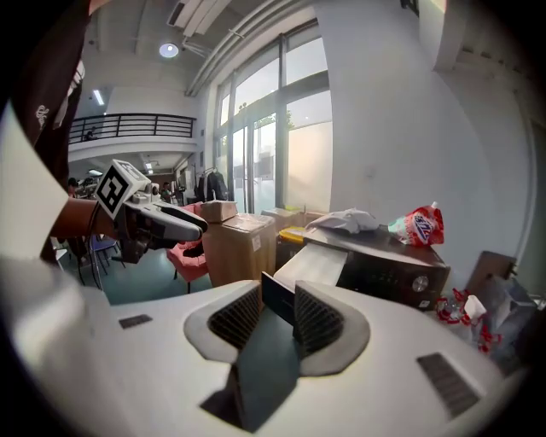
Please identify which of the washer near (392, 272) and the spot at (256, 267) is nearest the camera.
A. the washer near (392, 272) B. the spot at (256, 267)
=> A
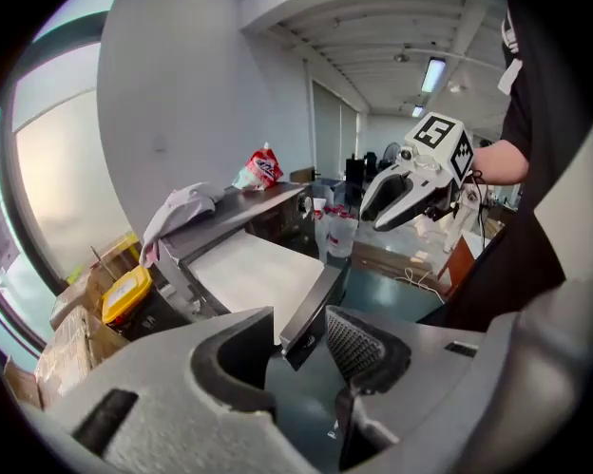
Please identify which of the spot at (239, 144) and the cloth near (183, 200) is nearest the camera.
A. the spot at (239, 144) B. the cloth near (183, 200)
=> B
